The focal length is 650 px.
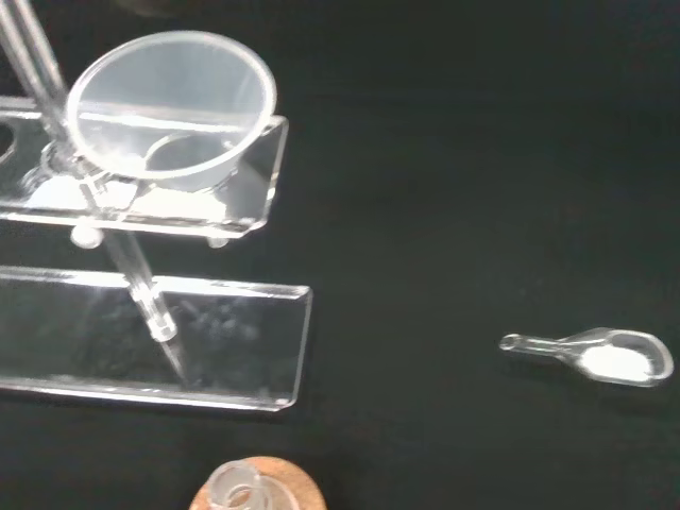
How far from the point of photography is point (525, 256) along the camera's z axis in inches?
19.73

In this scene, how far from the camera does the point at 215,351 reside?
1.494 ft

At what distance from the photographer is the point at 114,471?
407mm

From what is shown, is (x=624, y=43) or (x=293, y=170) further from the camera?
(x=624, y=43)

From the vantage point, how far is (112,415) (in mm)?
430

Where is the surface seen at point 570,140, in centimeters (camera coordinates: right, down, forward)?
(20.1, -10.2, 57.9)

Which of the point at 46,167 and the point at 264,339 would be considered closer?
the point at 46,167

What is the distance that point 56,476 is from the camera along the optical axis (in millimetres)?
406

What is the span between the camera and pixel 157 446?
1.364ft

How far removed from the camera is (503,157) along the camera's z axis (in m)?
0.569

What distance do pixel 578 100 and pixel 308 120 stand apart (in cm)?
25.3

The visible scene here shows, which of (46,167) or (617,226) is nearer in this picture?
(46,167)

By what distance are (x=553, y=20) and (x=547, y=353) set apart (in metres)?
0.412

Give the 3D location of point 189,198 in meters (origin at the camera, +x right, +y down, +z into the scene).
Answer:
(-0.073, -0.027, 0.308)

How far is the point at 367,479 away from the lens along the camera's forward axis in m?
0.399

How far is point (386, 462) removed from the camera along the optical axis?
0.405 m

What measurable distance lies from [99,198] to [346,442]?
0.702ft

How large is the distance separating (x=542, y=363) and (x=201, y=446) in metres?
0.233

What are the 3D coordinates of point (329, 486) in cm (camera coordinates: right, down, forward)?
(-0.8, 14.0, 39.7)

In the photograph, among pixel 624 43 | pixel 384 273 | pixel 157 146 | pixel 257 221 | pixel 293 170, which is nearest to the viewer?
pixel 257 221

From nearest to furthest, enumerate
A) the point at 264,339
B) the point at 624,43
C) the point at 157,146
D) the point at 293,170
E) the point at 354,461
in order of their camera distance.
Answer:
1. the point at 157,146
2. the point at 354,461
3. the point at 264,339
4. the point at 293,170
5. the point at 624,43

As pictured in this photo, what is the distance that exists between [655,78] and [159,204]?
0.523m

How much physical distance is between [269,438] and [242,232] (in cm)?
17.4
